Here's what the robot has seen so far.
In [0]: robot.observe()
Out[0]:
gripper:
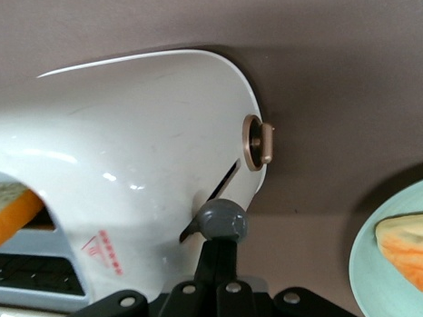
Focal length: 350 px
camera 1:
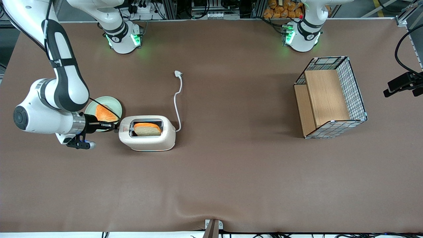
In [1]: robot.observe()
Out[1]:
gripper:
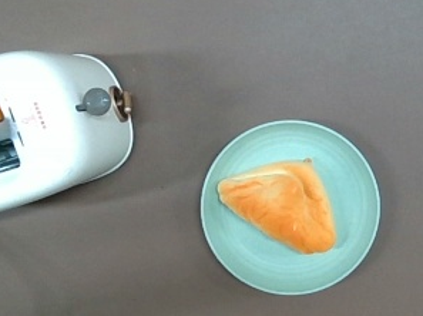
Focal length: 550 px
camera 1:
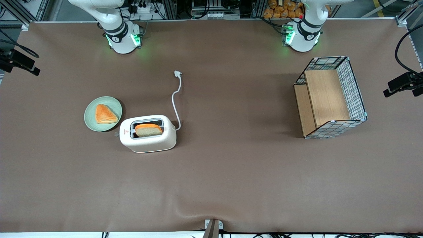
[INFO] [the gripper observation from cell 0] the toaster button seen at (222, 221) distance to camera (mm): 153
